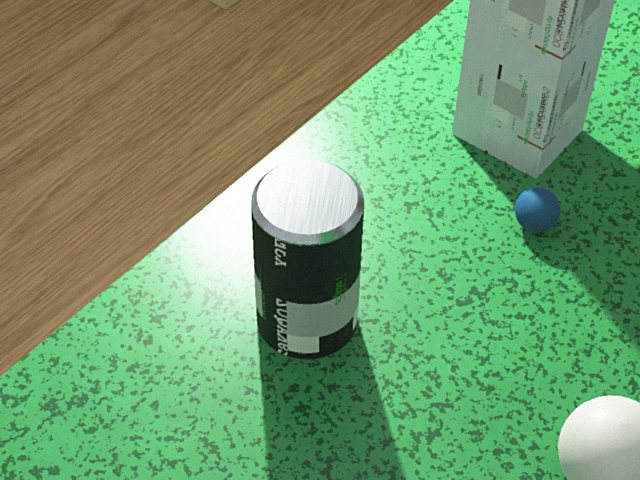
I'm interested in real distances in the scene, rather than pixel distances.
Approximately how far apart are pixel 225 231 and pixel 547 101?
0.238 meters

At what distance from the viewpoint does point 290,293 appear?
70.4 centimetres

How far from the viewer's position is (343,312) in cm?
73.0

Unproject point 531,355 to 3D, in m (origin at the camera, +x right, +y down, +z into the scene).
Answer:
(0.136, 0.074, 0.763)

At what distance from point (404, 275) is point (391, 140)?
0.129 m

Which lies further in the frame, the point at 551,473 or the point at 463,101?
the point at 463,101

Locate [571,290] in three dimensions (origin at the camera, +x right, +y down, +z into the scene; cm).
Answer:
(16.9, 3.4, 79.8)

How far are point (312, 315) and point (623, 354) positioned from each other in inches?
8.14

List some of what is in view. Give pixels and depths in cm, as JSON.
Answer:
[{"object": "can", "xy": [307, 257], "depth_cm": 67.6}]

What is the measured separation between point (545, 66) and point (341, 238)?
0.213 meters

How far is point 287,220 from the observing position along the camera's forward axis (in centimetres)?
67.4

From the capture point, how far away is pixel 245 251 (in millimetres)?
817

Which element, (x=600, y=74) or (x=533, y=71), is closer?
(x=533, y=71)

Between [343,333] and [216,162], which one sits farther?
[216,162]

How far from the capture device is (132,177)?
1.995 m

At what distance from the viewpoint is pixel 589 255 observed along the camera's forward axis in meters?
0.818

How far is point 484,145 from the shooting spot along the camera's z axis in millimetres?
877

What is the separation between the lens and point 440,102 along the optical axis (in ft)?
3.003
